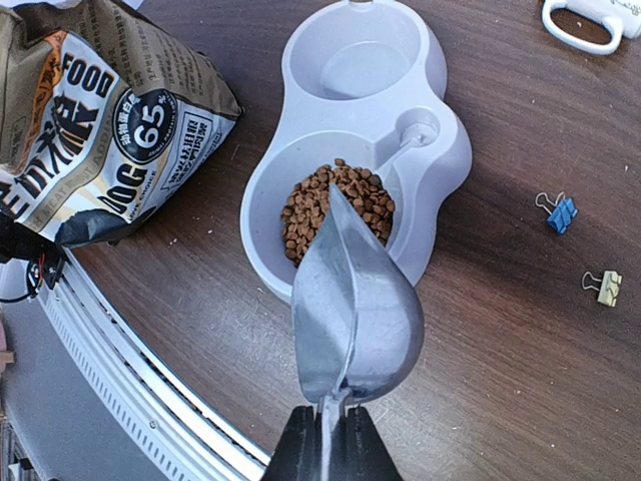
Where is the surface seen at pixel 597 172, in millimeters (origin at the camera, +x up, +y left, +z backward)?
(56, -235, -225)

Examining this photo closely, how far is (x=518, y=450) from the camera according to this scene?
20.7 cm

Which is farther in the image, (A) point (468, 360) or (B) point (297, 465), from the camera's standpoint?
(A) point (468, 360)

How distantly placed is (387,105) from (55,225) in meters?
0.300

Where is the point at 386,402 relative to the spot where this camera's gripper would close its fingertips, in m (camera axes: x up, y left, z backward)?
(-0.079, -0.048, -0.160)

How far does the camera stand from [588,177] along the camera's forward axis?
0.227 meters

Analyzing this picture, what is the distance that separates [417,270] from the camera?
0.251 metres

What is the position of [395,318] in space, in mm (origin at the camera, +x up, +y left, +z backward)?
(-23, -20, -94)

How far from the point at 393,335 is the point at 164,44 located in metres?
0.299

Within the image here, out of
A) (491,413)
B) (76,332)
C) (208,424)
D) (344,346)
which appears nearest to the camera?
(344,346)

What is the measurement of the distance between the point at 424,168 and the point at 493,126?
0.331ft

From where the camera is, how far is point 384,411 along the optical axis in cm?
25.1

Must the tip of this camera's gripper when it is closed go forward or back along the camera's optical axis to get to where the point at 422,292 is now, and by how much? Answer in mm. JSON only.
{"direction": "forward", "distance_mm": 168}

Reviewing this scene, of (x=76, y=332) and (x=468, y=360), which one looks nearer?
(x=468, y=360)

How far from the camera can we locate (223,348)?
30.9 centimetres

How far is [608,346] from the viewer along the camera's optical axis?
0.652 feet

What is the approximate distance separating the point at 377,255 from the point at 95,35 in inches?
10.37

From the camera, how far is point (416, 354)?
0.097 meters

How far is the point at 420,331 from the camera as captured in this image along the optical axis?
3.89 inches

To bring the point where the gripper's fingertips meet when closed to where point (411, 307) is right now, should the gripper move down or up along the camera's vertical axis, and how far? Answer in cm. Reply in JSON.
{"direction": "up", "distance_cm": 3.4}

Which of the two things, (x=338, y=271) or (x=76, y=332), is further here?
(x=76, y=332)

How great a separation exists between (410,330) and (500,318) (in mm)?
183

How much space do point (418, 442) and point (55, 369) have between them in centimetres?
54.0

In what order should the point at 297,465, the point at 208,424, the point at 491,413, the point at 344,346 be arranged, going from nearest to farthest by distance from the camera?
the point at 297,465 < the point at 344,346 < the point at 491,413 < the point at 208,424

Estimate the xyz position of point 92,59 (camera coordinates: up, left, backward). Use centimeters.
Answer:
(12.1, 15.8, -17.1)

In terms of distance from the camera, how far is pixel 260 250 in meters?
0.262

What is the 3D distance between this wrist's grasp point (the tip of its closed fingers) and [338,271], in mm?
46
